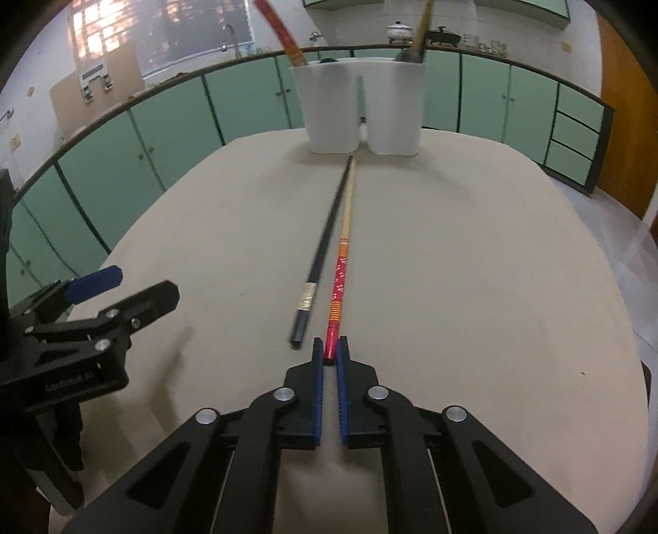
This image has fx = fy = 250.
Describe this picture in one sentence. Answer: A black gripper reaches over a pale table holding two thin sticks and two white containers, with a kitchen in the background.
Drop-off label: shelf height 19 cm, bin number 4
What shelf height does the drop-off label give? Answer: The label gives a shelf height of 19 cm.
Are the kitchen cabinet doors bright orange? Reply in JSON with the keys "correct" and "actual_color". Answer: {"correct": false, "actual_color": "green"}
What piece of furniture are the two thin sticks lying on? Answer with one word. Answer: Table
the depth at the black chopstick seen at (320,254)? Answer: 174 mm
